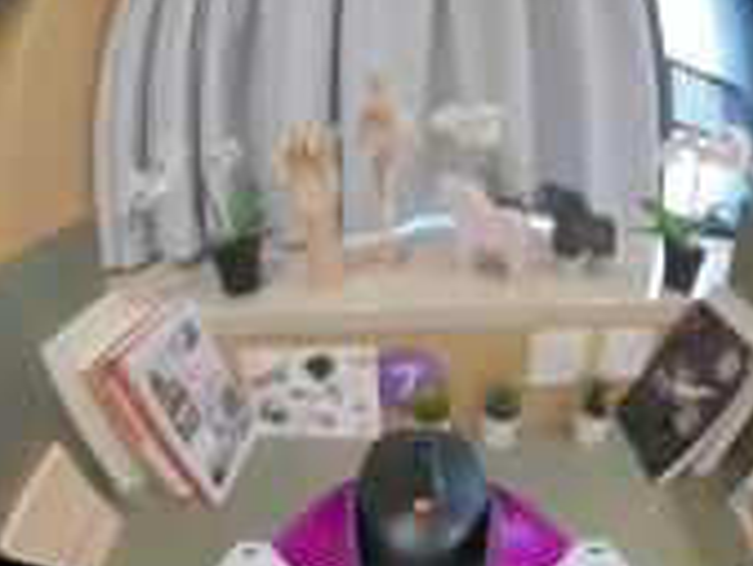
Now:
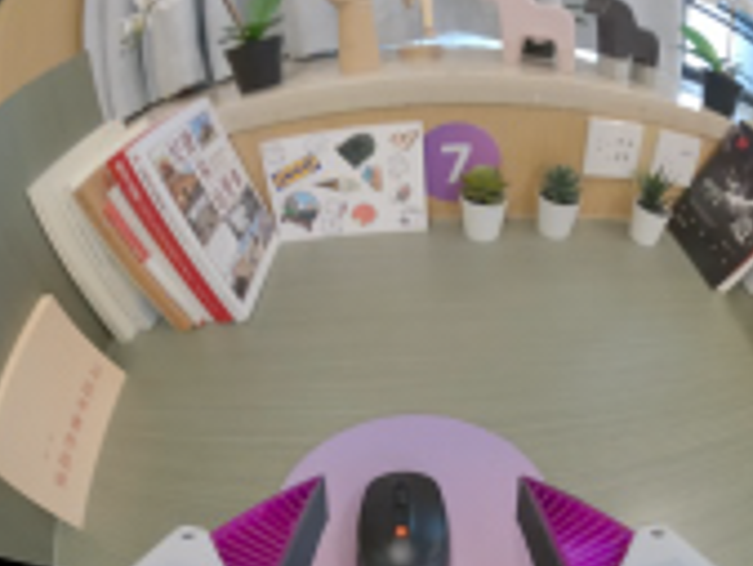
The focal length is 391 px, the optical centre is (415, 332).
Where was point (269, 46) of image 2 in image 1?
[249, 254]
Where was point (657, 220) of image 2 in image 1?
[598, 424]
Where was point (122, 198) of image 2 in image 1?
[119, 391]
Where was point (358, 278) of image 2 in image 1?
[315, 481]
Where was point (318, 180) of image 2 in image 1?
[287, 389]
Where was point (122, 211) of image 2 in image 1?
[120, 401]
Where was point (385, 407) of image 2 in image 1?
out of view
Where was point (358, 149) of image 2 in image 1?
[321, 366]
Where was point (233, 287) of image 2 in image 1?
[212, 477]
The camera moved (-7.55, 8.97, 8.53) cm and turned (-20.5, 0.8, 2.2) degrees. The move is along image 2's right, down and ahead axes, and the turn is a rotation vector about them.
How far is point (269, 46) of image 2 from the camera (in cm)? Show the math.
Same point in image 1: (249, 254)
Lens distortion: too large to triangulate
Depth ≈ 39.1 cm
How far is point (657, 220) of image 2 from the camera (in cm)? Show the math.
Same point in image 1: (598, 424)
Lens distortion: too large to triangulate
Depth ≈ 45.7 cm
